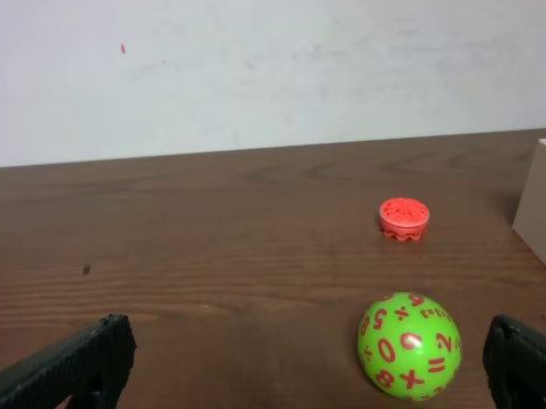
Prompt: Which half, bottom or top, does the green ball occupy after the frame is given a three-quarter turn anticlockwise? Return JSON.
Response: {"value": "bottom"}

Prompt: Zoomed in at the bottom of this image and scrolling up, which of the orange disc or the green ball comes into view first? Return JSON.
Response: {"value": "the green ball"}

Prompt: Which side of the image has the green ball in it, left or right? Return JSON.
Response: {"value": "right"}

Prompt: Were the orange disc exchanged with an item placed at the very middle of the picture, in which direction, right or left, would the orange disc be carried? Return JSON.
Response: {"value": "left"}

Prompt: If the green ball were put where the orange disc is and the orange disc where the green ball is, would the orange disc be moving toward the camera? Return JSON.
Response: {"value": "yes"}

